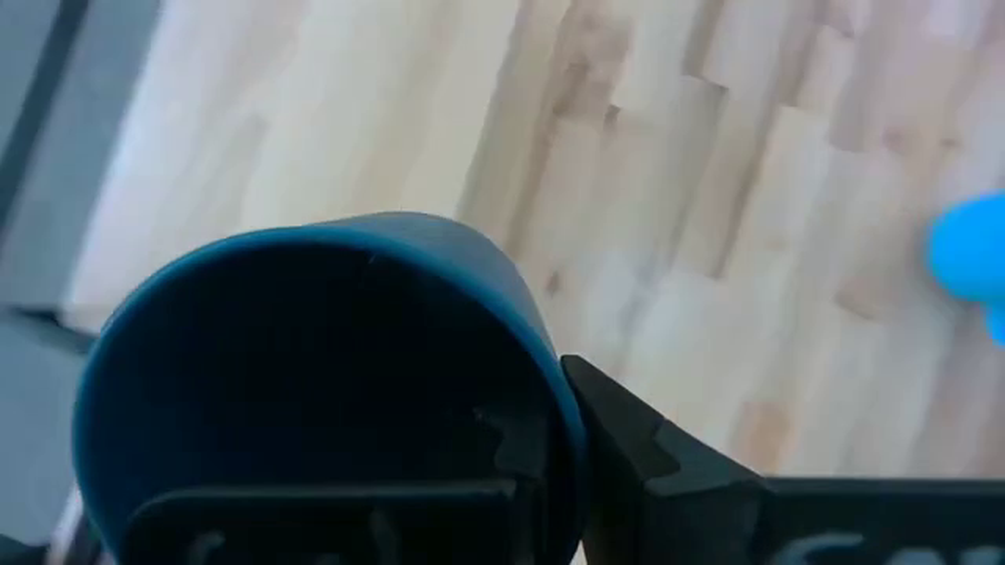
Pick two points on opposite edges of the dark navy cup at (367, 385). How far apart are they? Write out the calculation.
True size ≈ 7.4 cm
Endpoints: (84, 380), (569, 389)
Size in pixels = sqrt((569 - 84)^2 + (389 - 380)^2) = 485 px
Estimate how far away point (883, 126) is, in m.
0.408
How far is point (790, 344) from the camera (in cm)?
40.0
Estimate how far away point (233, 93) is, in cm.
27.7
